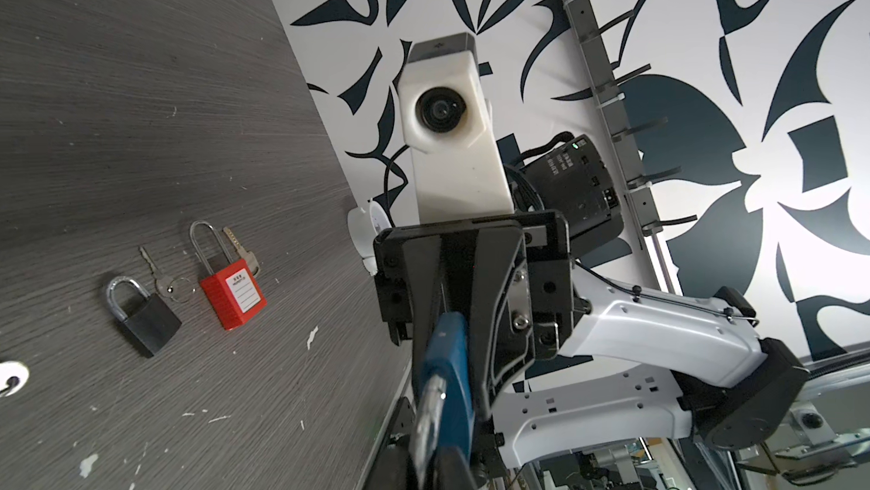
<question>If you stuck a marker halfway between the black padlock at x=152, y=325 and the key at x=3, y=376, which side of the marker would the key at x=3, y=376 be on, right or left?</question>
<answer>left</answer>
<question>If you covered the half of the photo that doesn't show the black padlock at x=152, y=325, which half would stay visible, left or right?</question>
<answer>left</answer>
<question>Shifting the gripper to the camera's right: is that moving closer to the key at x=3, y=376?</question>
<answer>no</answer>
